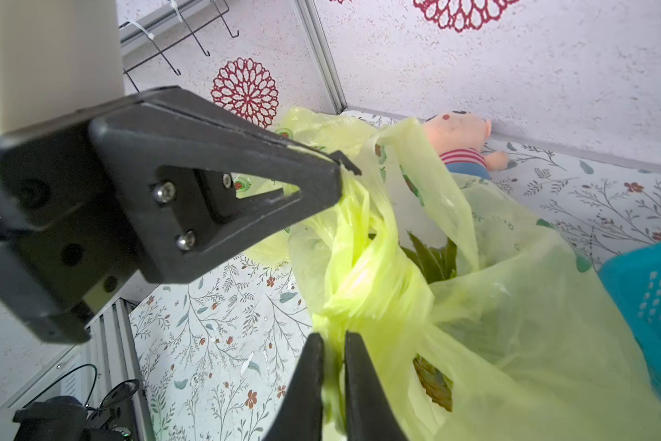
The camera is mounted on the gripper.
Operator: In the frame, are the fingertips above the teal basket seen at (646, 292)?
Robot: No
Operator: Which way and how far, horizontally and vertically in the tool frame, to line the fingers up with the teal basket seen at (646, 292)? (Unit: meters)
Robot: 0.280 right and 0.092 down
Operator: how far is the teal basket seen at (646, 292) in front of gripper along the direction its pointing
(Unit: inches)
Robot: 4.7
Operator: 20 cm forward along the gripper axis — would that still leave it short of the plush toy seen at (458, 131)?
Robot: Yes
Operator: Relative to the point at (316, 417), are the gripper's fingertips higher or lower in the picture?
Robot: Higher
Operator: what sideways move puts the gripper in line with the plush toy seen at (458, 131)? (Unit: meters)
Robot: 0.195 right
